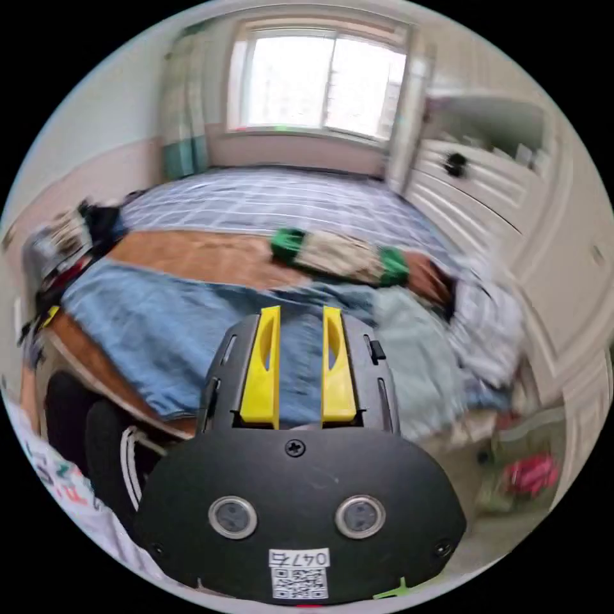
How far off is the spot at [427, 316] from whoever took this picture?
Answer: 18 inches.
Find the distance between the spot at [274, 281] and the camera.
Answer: 22 inches.
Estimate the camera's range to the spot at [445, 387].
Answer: 13 inches.
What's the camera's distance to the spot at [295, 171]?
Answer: 64 inches.
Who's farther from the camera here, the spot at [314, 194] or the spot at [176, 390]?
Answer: The spot at [314, 194].
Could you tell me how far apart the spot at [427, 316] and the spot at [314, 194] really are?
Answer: 46 inches.
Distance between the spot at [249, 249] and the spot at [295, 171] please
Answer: 64 inches.
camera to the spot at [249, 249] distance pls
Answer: 26 inches.
